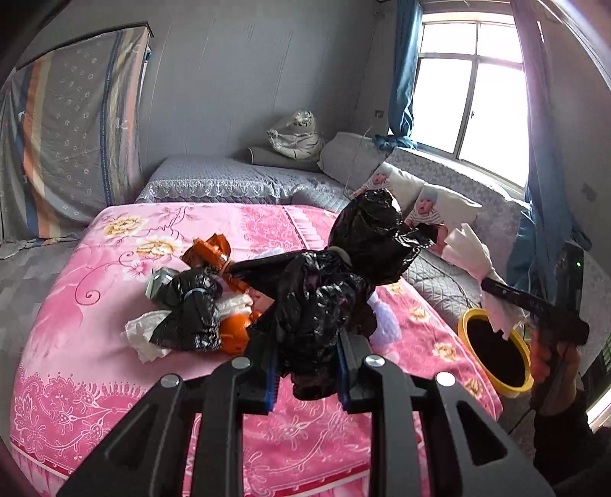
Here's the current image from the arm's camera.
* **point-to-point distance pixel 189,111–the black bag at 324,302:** 234.7 centimetres
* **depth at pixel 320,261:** 11.0 centimetres
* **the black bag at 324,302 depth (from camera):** 9.7 centimetres
